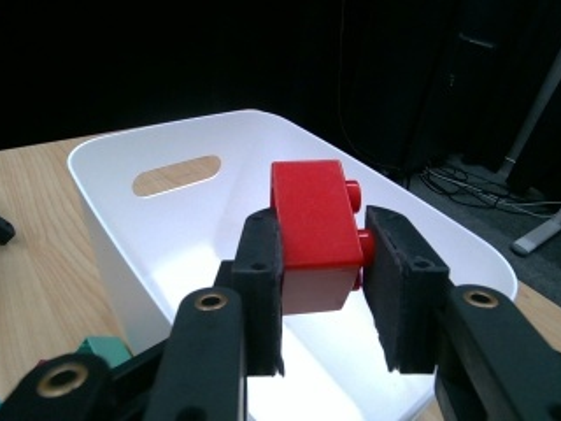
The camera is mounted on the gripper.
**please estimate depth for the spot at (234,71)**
57.2in.

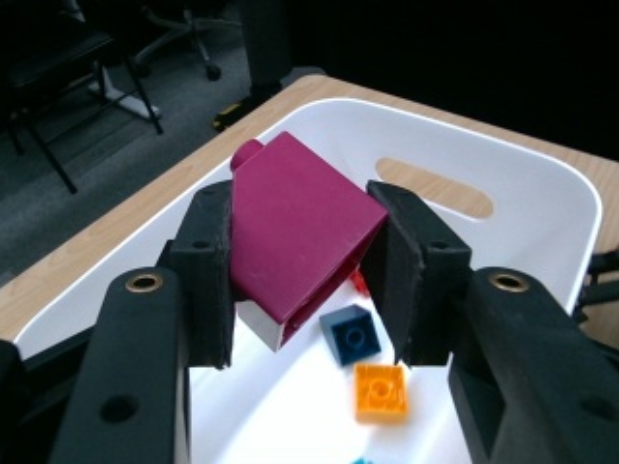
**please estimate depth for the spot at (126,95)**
75.0in.

